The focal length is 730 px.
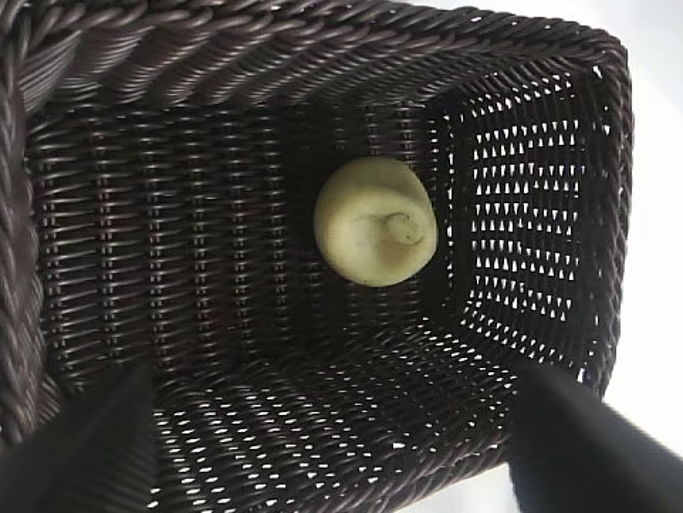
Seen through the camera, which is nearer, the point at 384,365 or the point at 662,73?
the point at 384,365

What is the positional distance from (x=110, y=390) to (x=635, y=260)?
1.629ft

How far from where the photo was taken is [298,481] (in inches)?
10.44

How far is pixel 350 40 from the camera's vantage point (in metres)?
0.23

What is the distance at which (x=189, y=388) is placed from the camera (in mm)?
311

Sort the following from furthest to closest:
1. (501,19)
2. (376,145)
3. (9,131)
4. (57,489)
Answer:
(376,145) > (501,19) > (9,131) > (57,489)

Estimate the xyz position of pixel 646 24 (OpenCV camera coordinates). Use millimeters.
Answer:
(208, -158, 499)

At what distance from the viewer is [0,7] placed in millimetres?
177

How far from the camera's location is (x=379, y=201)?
1.094 feet

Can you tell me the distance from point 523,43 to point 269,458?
0.18 meters

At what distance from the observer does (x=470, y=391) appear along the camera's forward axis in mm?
337

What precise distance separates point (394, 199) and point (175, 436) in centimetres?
14.0

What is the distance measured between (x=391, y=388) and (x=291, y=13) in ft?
0.58

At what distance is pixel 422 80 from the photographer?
1.042 ft

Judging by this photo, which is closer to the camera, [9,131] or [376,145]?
[9,131]

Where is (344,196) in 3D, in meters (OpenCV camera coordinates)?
(0.001, -0.027, 0.332)

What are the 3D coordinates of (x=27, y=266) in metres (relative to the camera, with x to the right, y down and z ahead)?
(-0.084, 0.003, 0.198)

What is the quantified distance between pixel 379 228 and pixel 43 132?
0.15 metres

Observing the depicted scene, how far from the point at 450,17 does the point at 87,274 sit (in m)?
0.17

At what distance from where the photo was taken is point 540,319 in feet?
1.18

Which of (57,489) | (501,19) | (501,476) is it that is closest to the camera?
(57,489)

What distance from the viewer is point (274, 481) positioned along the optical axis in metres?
0.26

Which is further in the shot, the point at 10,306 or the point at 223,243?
the point at 223,243
